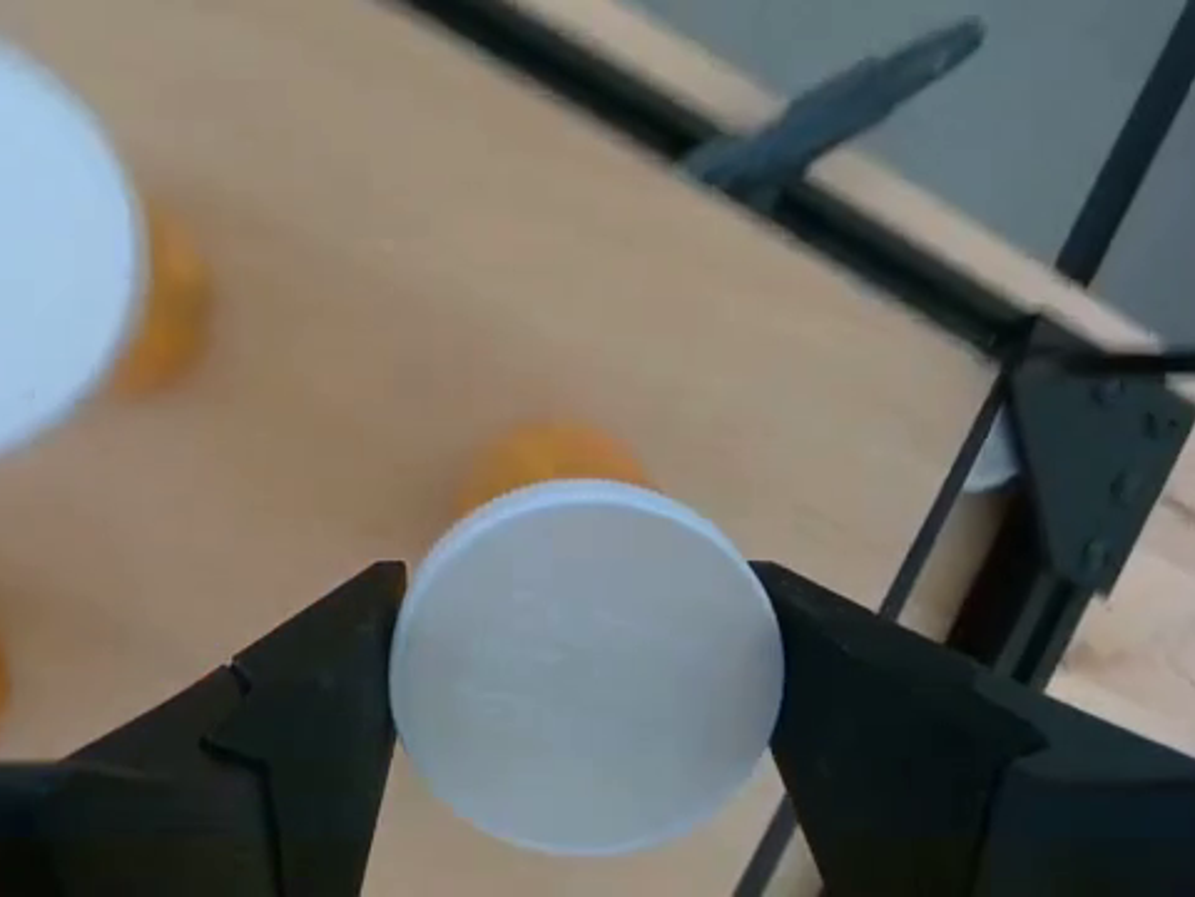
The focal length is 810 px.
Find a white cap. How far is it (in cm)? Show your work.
Position in the image: (588, 649)
Opposite edges: (392, 667), (782, 667)
Size in the image = 782 - 392 = 390 px
Physical size ≈ 4.4 cm
Depth = focal length × physical size / size in the image = 810 × 4.4 / 390 = 9.1 cm
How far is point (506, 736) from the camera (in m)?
0.089
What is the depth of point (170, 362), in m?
0.145
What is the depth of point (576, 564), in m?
0.085
